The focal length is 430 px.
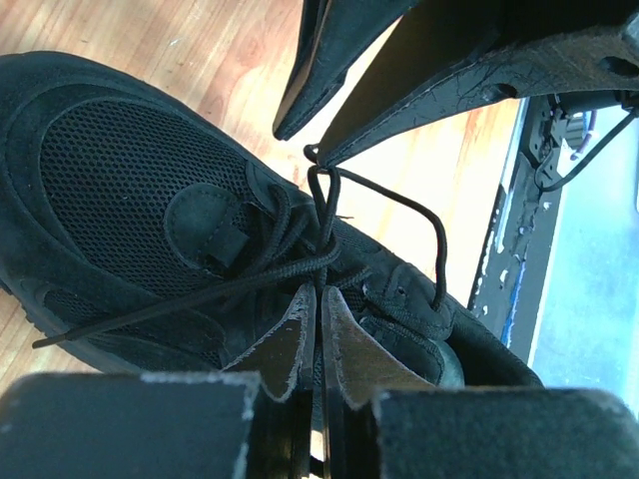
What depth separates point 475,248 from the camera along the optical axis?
0.379m

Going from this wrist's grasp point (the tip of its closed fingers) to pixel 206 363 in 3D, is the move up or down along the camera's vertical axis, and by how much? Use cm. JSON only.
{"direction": "down", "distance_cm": 2.5}

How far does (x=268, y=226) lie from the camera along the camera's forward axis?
0.502ft

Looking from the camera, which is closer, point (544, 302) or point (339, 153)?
point (339, 153)

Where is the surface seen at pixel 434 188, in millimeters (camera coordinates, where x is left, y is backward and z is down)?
(-91, -340, -40)

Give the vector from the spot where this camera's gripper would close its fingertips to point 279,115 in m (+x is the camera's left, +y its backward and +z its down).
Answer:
(0.015, -0.013, -0.065)

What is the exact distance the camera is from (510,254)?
0.418 metres

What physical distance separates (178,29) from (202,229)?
0.123m

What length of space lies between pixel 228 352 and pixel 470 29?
125mm

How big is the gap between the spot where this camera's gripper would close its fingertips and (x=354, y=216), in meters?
0.141

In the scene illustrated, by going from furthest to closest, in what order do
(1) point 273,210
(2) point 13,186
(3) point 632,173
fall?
(3) point 632,173 → (1) point 273,210 → (2) point 13,186

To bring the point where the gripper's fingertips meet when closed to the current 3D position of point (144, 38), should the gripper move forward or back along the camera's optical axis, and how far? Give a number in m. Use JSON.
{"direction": "forward", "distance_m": 0.049}

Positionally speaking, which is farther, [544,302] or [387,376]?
[544,302]

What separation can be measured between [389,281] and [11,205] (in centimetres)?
12.2

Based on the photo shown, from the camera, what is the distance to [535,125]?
440 millimetres

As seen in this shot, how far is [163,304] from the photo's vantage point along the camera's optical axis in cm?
13.8

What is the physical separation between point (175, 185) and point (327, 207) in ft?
0.178

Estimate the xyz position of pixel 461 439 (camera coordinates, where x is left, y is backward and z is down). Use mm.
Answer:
(-11, -32, 15)

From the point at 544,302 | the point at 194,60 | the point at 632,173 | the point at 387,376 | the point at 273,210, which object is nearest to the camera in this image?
the point at 387,376

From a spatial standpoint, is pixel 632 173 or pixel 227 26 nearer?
pixel 227 26

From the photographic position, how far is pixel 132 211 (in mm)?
132

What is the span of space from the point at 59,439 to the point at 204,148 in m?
0.126

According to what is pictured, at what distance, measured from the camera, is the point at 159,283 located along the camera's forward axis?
0.451ft

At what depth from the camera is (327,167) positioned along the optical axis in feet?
0.554

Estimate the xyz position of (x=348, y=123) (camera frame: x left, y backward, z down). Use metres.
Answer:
(-0.011, -0.159, -0.043)

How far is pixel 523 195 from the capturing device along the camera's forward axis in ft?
1.427
